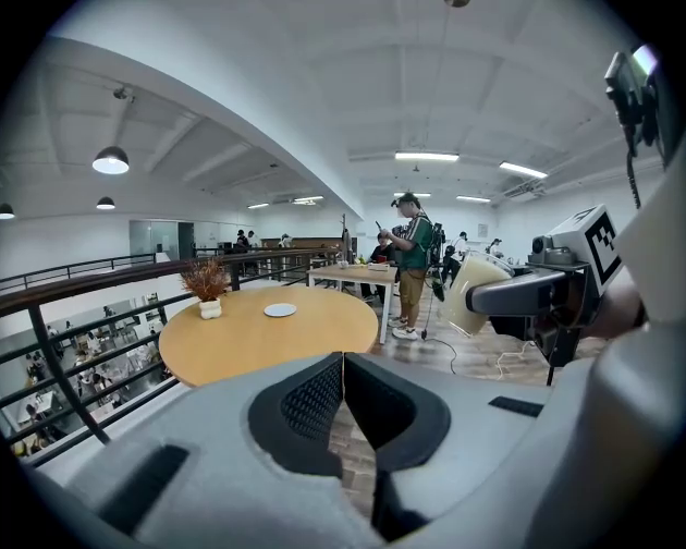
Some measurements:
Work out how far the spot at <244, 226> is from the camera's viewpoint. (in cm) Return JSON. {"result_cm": 630.8}
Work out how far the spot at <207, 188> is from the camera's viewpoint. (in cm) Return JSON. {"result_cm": 471.6}
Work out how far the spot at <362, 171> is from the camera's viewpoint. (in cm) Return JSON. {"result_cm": 458.5}
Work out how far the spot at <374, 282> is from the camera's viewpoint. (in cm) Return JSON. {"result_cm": 162.0}
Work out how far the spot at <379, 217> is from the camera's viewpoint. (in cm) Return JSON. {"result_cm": 567.5}
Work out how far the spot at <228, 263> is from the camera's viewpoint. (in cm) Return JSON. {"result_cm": 110.8}
